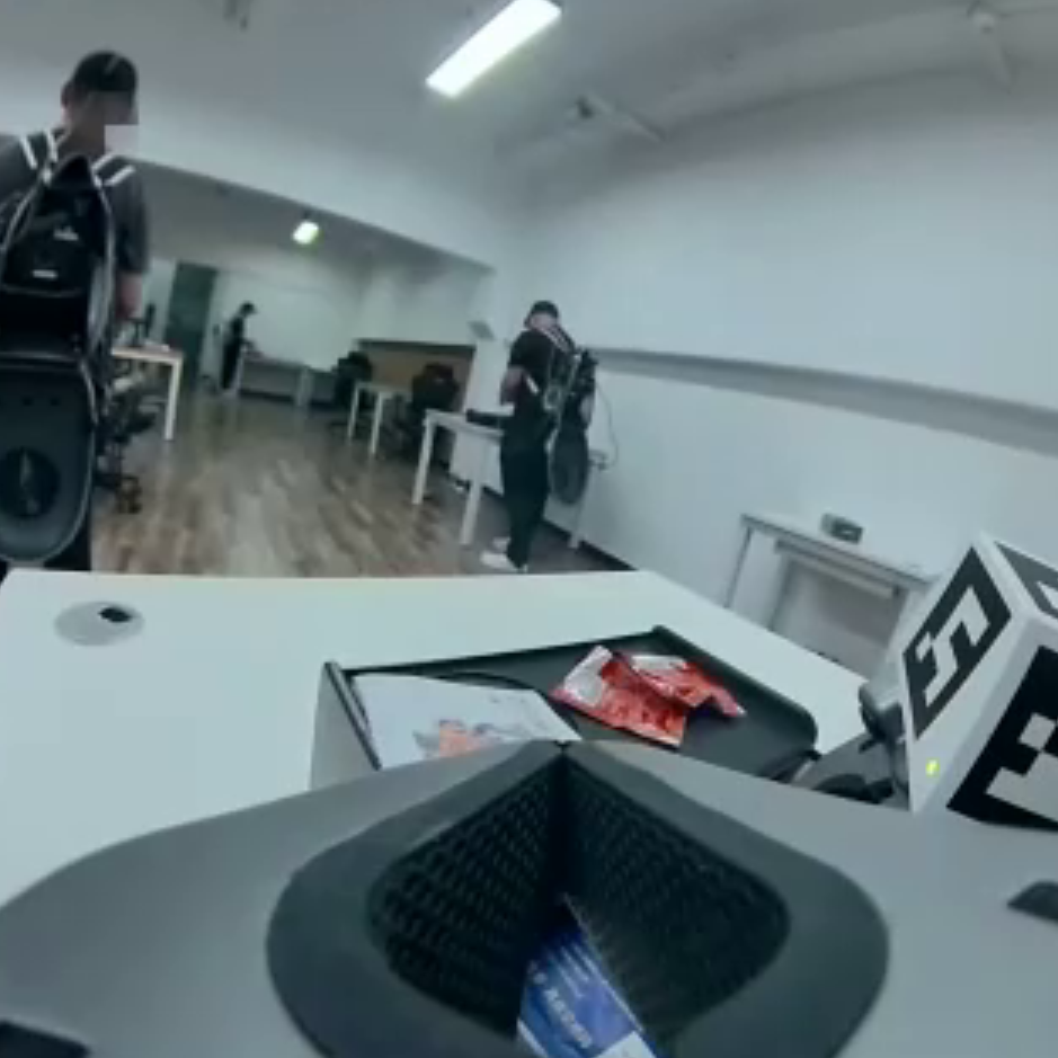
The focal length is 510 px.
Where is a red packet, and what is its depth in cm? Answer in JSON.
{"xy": [603, 684], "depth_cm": 27.4}
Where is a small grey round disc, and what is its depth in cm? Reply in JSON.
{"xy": [92, 623], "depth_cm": 29.3}
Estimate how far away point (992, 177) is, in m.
1.578
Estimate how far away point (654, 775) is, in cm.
8.8
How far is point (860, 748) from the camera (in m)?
0.196
